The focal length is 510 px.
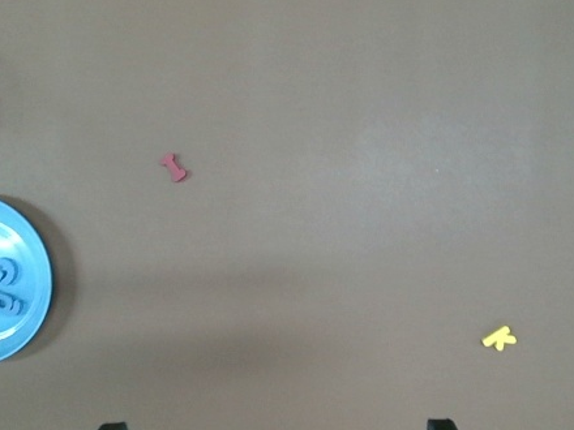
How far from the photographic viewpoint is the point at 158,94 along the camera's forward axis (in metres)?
0.584

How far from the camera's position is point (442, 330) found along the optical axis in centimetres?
55.9

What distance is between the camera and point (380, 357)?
564 millimetres

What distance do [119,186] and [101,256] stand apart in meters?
0.083

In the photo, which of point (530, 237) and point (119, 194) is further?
point (119, 194)

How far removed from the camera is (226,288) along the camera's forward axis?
57.8cm

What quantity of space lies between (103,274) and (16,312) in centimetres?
10.8

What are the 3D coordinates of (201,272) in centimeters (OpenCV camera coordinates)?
(-9.7, 6.7, 58.1)

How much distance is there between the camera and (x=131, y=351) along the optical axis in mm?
588

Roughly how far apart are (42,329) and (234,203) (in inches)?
10.64

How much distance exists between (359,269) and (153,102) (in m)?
0.299

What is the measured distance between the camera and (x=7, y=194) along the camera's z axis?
0.599 metres

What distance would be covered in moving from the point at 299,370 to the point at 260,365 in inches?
1.79

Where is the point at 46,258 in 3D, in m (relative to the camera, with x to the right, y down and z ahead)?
(-0.269, 0.049, 0.575)

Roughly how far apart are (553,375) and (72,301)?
561mm

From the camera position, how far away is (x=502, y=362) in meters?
0.552

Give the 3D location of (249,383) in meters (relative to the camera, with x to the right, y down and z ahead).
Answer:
(-0.043, 0.196, 0.576)

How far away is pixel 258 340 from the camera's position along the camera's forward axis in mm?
575

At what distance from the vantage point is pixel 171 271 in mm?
584
